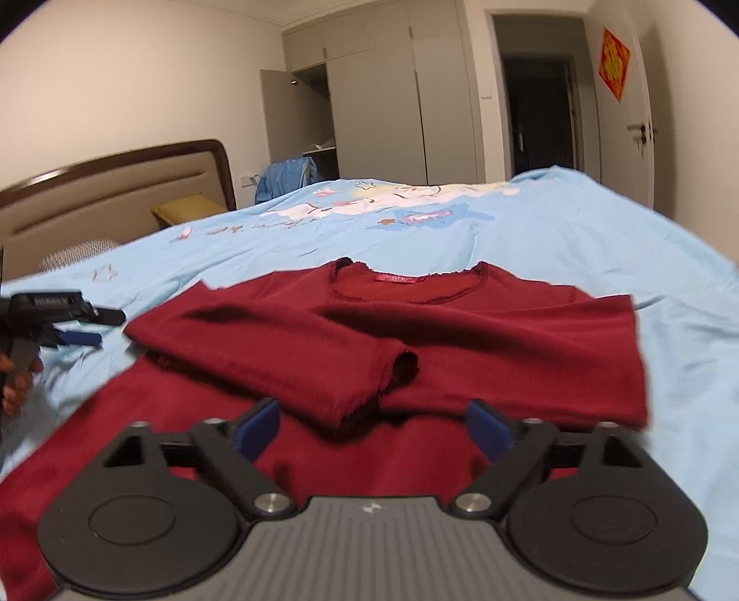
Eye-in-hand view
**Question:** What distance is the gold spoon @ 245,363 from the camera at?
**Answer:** Gold spoon not found.

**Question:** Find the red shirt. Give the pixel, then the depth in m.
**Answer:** 462,333, 0.24 metres

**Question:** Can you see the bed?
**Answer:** Yes.

